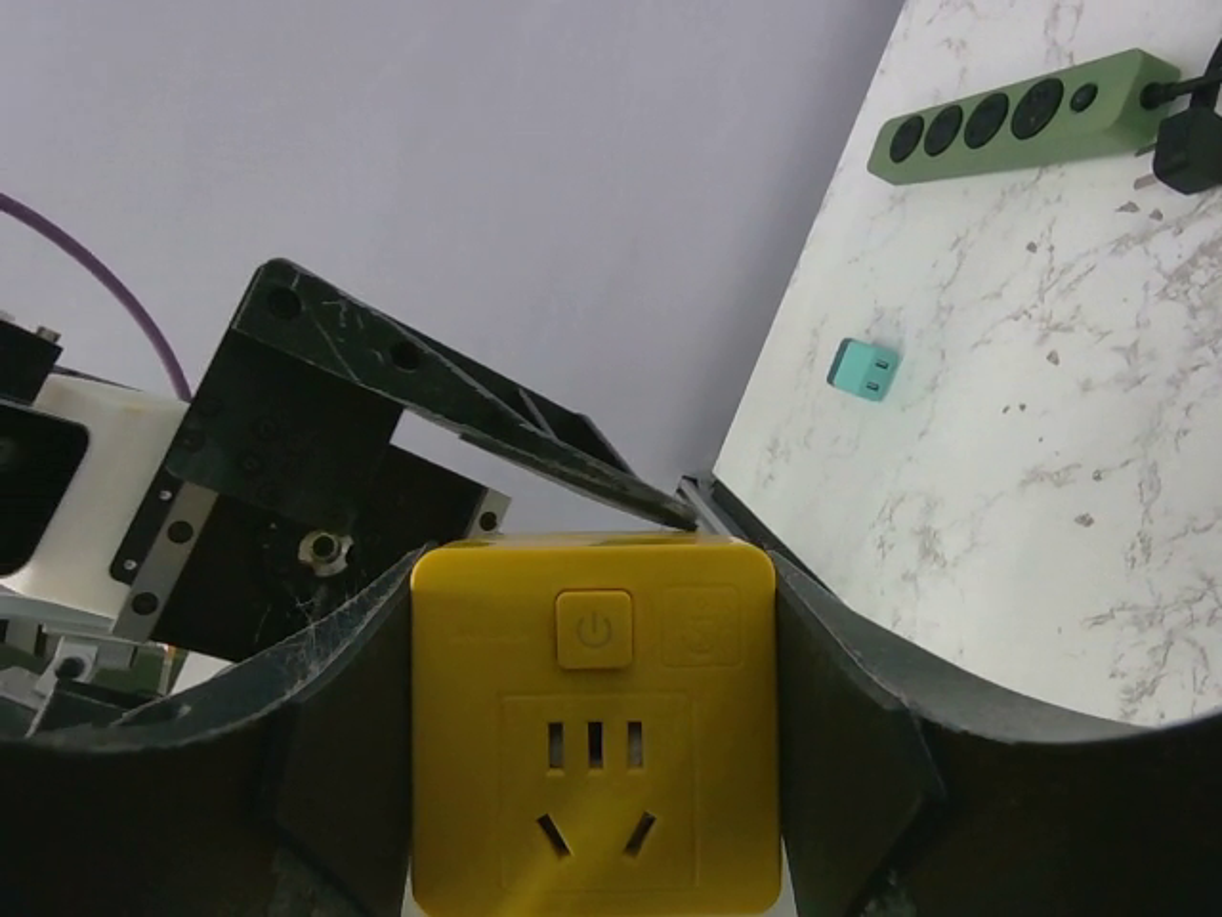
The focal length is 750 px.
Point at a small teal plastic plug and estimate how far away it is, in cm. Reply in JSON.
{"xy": [865, 369], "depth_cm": 57.5}
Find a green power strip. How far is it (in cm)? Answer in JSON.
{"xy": [1022, 115], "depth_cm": 46.9}
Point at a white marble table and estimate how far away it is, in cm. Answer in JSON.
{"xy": [993, 497], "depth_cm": 46.3}
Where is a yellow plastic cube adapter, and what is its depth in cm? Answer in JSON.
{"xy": [596, 753], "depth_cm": 11.4}
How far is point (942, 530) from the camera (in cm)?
49.6
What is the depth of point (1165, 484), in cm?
36.9
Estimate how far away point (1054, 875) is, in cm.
5.4
